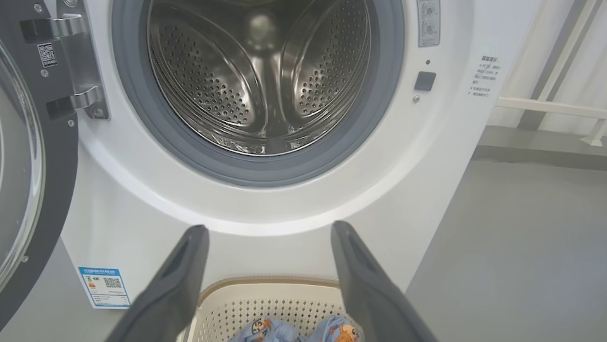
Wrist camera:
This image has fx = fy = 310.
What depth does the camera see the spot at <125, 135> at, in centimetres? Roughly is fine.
37

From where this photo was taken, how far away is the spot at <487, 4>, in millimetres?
344

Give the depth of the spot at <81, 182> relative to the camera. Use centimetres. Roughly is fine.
39

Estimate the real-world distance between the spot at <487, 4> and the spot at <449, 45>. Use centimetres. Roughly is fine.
5

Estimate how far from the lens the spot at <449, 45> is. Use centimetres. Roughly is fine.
37

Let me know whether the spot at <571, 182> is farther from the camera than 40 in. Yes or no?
yes

